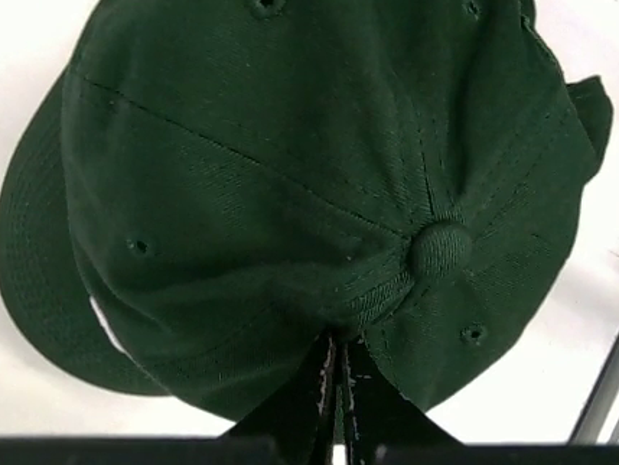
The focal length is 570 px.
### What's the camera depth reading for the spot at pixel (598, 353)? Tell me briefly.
Approximately 0.412 metres.

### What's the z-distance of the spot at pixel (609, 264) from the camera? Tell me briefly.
Close to 0.422 metres.

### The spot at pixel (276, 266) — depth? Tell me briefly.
Roughly 0.137 metres from the viewpoint.

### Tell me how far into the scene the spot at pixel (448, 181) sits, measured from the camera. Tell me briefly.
0.133 metres, roughly.

